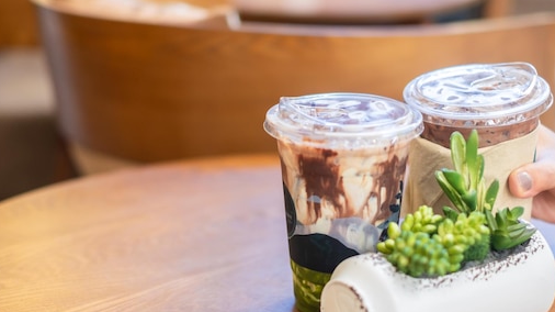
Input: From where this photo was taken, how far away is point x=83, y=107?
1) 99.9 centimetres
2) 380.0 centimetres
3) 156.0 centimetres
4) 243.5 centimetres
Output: 3)
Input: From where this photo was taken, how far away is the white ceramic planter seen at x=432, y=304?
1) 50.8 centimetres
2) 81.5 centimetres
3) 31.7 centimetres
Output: 2)
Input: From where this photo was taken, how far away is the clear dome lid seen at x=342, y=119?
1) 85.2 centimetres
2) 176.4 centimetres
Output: 1)
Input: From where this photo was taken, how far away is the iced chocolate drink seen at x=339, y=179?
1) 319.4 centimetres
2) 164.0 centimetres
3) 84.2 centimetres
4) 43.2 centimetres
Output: 3)
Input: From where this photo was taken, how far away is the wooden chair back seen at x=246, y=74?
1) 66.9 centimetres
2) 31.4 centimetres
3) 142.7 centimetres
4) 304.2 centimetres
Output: 3)
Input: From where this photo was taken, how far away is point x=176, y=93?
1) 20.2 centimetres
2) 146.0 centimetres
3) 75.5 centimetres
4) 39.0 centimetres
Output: 2)
